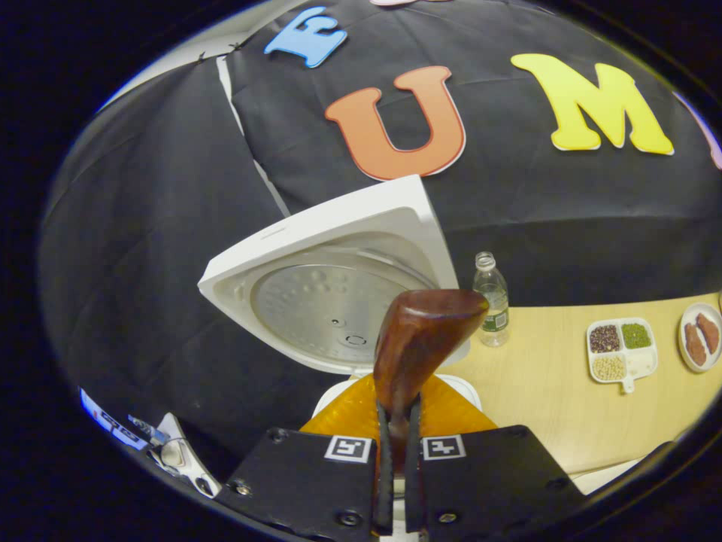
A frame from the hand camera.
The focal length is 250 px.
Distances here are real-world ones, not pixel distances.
distance between point (x=334, y=319) and point (x=267, y=159) - 637 millimetres
farthest of point (x=334, y=319) and point (x=205, y=211) - point (x=205, y=211)
lens-to-point (x=448, y=452) distance - 52 millimetres
point (x=195, y=217) distance from viewpoint - 538 millimetres
measured distance point (x=349, y=186) to point (x=448, y=452) - 597 millimetres
depth reading for point (x=267, y=159) - 611 millimetres
